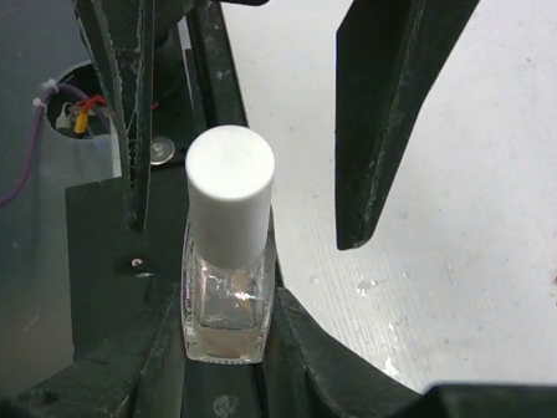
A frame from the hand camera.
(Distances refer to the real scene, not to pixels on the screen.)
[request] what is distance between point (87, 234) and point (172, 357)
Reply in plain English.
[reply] About 36.6 centimeters, straight-line.
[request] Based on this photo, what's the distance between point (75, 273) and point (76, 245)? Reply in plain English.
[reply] Close to 2.4 centimeters.
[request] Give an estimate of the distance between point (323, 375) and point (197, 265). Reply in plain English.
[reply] My estimate is 4.2 centimeters.
